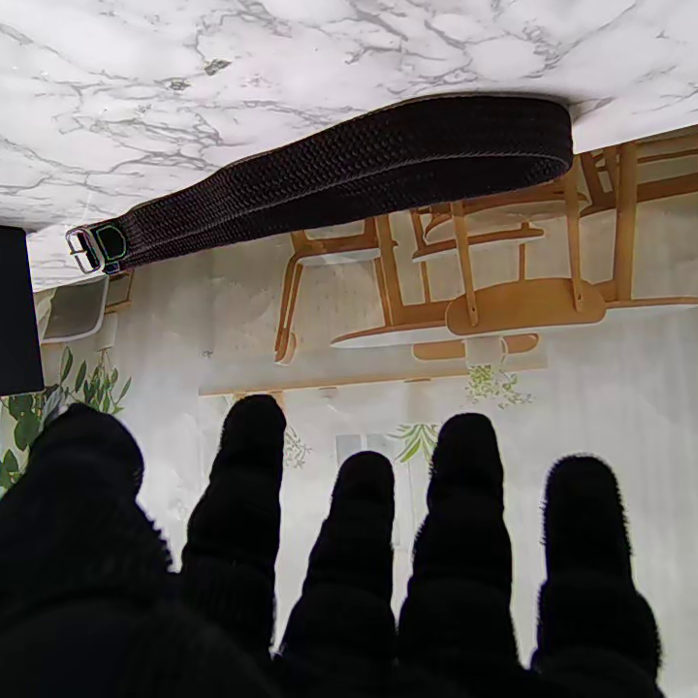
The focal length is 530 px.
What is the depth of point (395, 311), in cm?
68.9
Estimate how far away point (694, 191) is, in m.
0.57
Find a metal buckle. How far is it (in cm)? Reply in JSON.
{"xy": [84, 250], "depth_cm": 48.8}
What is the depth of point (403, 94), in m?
0.29
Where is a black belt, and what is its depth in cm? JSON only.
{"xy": [450, 146], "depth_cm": 29.2}
